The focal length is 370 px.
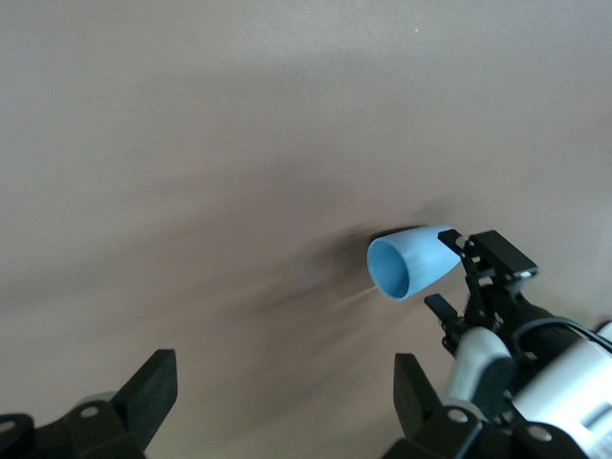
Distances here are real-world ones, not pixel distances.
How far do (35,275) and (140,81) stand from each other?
0.194 m

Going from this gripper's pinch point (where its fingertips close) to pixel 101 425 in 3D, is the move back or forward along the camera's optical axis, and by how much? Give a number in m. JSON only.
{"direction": "back", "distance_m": 0.064}

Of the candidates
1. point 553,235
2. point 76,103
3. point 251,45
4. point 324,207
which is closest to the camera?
point 76,103

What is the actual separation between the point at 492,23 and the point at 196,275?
1.491ft

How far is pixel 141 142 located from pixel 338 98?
0.657 feet

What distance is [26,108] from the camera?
285 millimetres

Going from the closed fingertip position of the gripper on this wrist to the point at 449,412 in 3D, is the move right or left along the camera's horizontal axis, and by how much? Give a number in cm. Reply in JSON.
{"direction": "right", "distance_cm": 5.1}

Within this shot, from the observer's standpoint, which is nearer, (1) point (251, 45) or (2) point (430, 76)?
(1) point (251, 45)

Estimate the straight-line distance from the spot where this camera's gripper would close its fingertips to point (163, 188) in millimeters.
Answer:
246

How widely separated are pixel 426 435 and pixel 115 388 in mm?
398

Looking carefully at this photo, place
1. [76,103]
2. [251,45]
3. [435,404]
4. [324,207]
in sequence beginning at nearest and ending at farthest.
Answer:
[435,404]
[76,103]
[251,45]
[324,207]

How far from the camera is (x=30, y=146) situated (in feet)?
0.964

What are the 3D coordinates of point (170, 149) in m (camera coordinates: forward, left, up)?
(0.339, 0.127, 0.077)

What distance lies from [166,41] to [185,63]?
0.022 meters

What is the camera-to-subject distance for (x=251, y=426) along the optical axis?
494mm

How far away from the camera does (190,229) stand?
0.371 meters

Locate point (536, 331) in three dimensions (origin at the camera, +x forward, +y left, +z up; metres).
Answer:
(0.294, -0.183, -0.078)

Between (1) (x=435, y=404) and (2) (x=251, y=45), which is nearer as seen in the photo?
(1) (x=435, y=404)

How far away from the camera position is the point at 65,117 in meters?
0.297

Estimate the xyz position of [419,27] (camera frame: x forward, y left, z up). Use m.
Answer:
(0.402, -0.121, 0.226)

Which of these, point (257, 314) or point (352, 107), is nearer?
point (352, 107)

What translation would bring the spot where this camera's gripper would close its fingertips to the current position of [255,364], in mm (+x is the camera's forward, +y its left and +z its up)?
(298, 56, -102)

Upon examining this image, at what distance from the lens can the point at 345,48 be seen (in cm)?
37.6

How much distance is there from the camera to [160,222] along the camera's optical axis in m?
0.356

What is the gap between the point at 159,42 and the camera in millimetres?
307

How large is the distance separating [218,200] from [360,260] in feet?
0.654

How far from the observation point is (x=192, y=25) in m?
0.313
